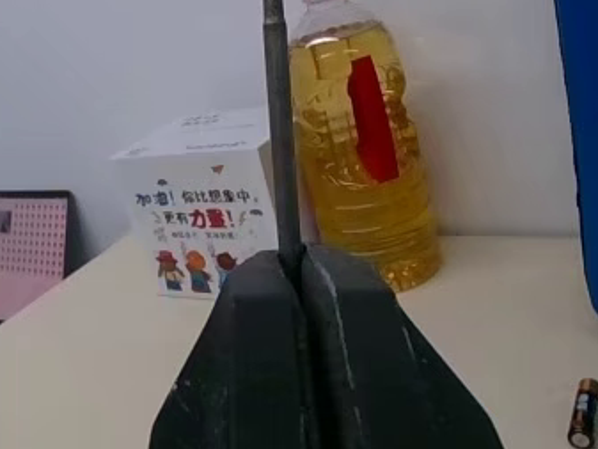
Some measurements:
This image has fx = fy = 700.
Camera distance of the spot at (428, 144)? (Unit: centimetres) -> 62.8 centimetres.
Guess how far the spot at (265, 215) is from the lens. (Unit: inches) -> 22.4 inches.
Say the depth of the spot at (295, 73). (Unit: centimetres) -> 55.3 centimetres.
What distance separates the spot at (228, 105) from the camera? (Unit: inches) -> 28.3 inches.
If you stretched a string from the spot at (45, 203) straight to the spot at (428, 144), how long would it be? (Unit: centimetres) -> 53.5 centimetres.
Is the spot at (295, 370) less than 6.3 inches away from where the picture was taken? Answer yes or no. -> Yes.
